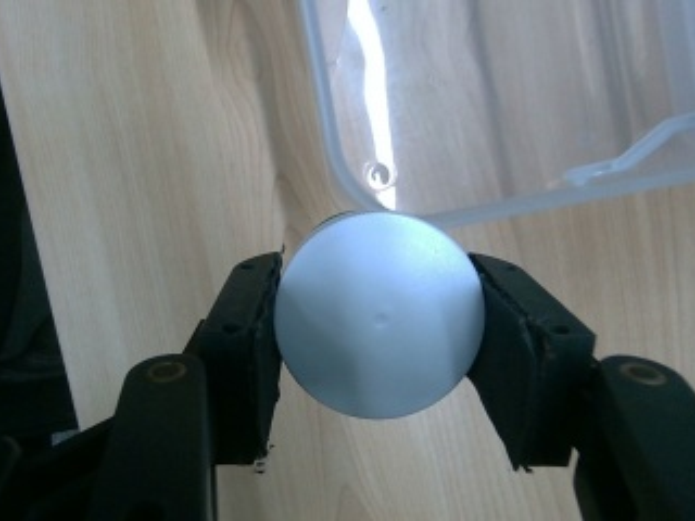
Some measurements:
which farther the surface at (148,291) vs the surface at (239,341)	The surface at (148,291)
straight-line distance the surface at (142,339) to the surface at (485,302)	0.212 m
d(the surface at (368,313), the surface at (659,92))	0.278 m
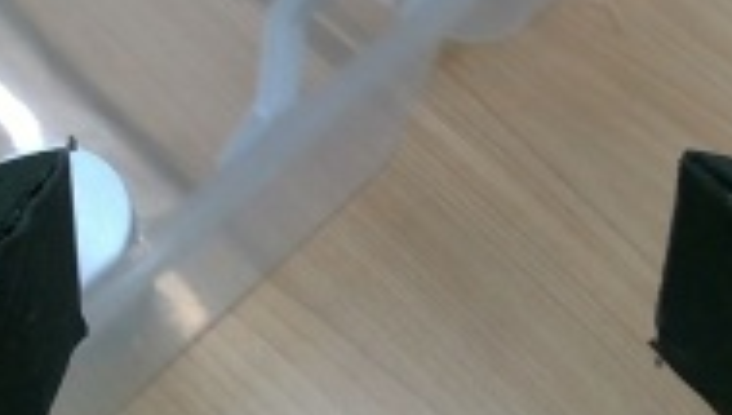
which farther the surface at (98,40) vs the surface at (110,405)	The surface at (98,40)
straight-line distance the surface at (98,40) to the surface at (214,257)	0.090 m
d(the surface at (110,405), the surface at (172,133))	0.088 m
